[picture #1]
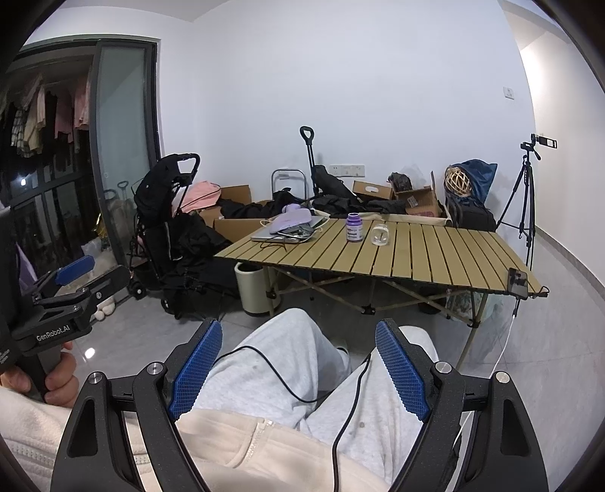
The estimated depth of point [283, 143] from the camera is 160 centimeters.
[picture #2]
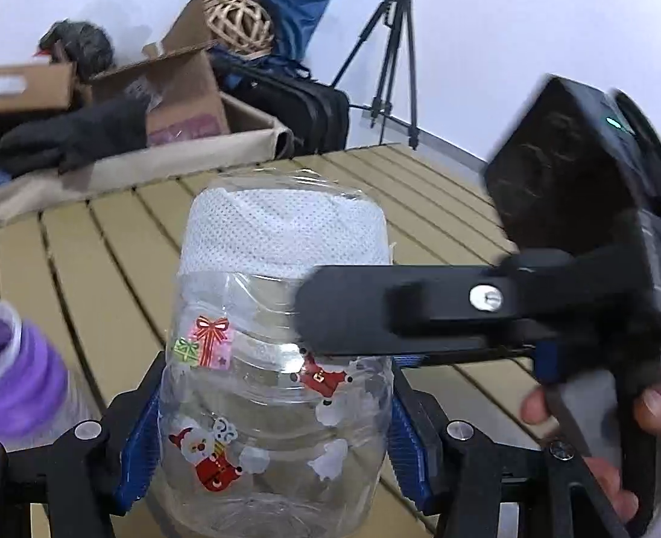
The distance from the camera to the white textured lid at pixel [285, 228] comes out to 10 centimeters.
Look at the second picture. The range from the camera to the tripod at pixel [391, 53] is 99 centimeters.
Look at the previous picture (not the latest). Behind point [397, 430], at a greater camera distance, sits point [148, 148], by 133 centimeters.
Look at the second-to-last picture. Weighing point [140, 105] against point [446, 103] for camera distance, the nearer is point [446, 103].
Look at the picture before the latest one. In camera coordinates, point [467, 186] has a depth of 110 centimeters.
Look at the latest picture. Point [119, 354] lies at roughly 22 centimeters from the camera.
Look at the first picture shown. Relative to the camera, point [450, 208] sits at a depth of 112 centimeters.
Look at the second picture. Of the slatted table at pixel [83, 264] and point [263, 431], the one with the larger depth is the slatted table at pixel [83, 264].
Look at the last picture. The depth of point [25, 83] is 34 centimeters.
